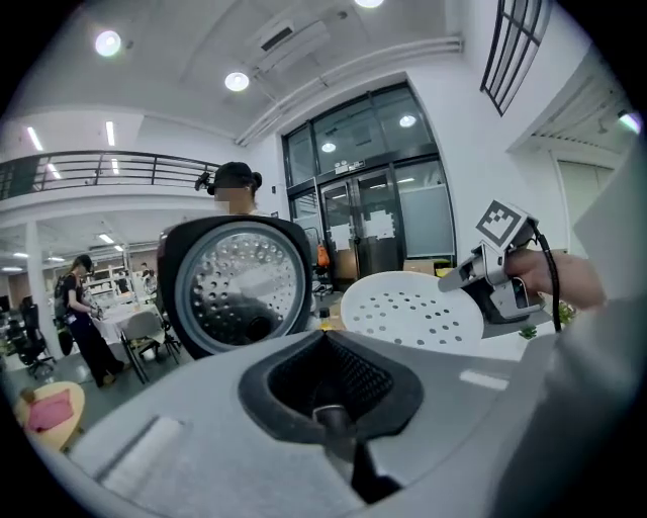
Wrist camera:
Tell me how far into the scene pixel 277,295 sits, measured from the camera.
I'd estimate 281 millimeters.
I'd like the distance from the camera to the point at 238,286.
It's 225 millimeters away.
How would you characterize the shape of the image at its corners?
The corners are dark and rounded, as is typical of a wide-angle fisheye lens.
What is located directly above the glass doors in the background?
Glass window panes in dark frames are located above the doors.
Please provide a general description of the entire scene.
The photo shows a spacious indoor workspace with white walls, a railed upper level and tall dark-framed glass doors. In the foreground are parts of a gripper, a round panel dotted with holes and a white perforated round object, while a hand at the right holds a device bearing a black-and-white square marker. People wearing dark caps are visible further back, among tables and chairs.
